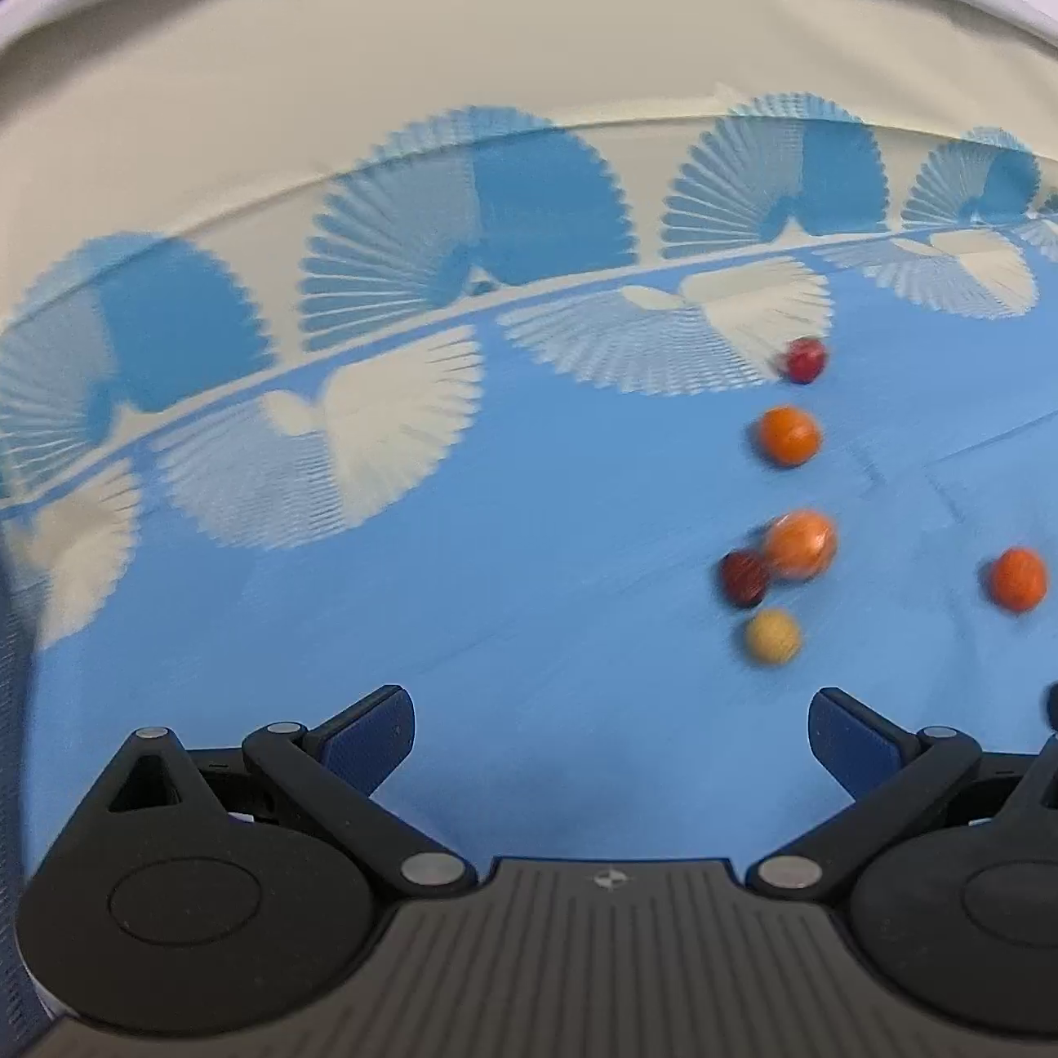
Was the camera aimed too far left to have the larger orange fruit at (x=801, y=544) centred? -> Yes
Which side border of the image, left or right, has less space between it and the pale yellow ball-shaped fruit at (x=772, y=637)? -> Right
